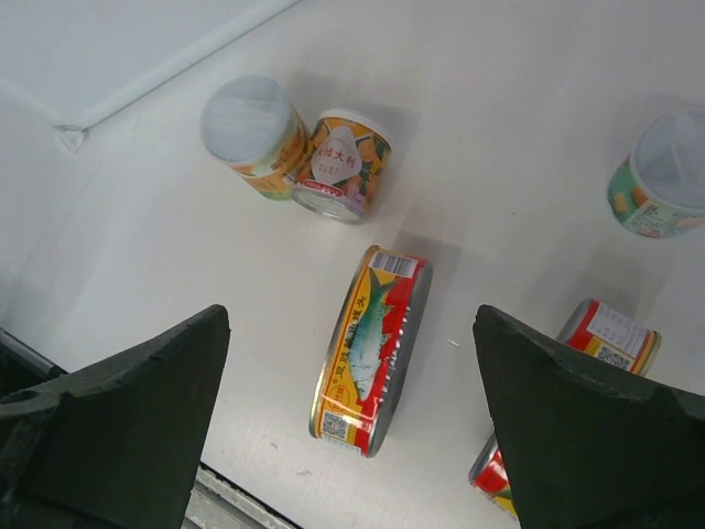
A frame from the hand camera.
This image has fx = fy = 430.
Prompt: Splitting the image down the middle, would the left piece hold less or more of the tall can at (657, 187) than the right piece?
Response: less

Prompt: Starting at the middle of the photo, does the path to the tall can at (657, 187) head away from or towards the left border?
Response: away from

